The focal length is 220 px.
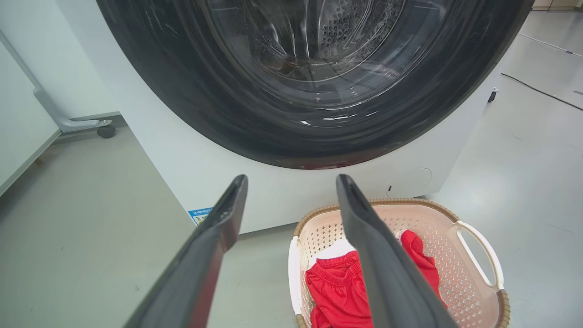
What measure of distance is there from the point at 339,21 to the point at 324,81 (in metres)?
0.086

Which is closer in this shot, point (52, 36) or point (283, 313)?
point (283, 313)

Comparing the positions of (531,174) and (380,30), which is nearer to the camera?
(380,30)

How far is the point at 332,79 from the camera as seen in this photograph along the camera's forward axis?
35.0 cm

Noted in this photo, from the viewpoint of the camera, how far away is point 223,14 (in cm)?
26.4

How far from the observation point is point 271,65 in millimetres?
324

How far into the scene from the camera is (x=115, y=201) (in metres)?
0.680

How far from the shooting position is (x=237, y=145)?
34.5 cm

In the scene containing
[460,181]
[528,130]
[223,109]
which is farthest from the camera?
[528,130]

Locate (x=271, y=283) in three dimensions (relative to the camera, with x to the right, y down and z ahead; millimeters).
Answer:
(-44, 235, 475)

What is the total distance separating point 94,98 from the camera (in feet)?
3.170

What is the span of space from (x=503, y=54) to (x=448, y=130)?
14.7cm

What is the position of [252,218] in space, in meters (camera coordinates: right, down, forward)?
(-0.092, 0.104, 0.517)

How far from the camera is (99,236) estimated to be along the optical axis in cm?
58.9

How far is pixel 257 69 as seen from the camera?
0.315 metres

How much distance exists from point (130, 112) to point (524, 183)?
998 mm

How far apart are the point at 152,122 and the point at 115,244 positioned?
0.438m

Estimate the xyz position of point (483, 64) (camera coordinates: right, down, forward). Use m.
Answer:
(0.284, -0.163, 0.314)

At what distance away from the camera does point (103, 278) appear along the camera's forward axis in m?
0.505

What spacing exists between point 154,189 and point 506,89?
5.572ft

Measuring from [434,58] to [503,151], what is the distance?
27.01 inches

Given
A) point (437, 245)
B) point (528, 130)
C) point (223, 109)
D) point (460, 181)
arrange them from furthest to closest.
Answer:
1. point (528, 130)
2. point (460, 181)
3. point (437, 245)
4. point (223, 109)

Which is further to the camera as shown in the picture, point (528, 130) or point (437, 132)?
point (528, 130)
